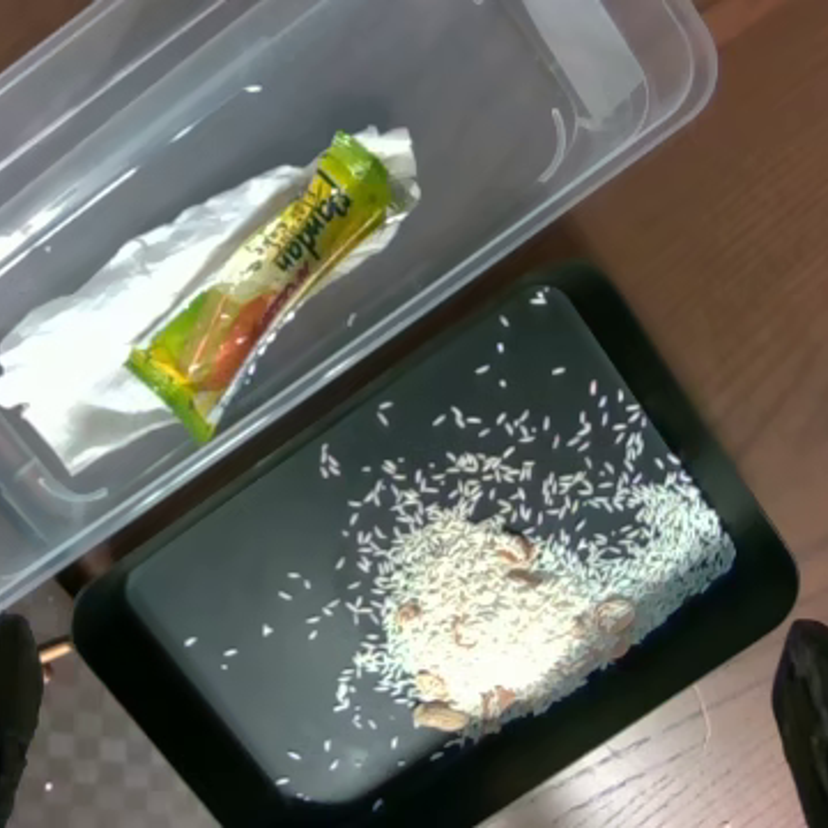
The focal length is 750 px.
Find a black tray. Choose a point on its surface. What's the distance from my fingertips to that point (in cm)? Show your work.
Where the fingertips would meet: at (396, 685), depth ≈ 9.5 cm
Black tray: at (238, 714), depth ≈ 36.0 cm
Forward = object depth - fingertip depth = 36.0 - 9.5 = 26.5 cm
Right of the fingertips ≈ -7.7 cm
Down from the fingertips ≈ 11.2 cm
Straight-line distance = √(forward² + right² + down²) = √(26.5² + (-7.7)² + 11.2²) = 29.8 cm
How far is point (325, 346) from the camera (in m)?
0.332
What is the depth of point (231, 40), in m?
0.316
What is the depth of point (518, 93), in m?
0.323
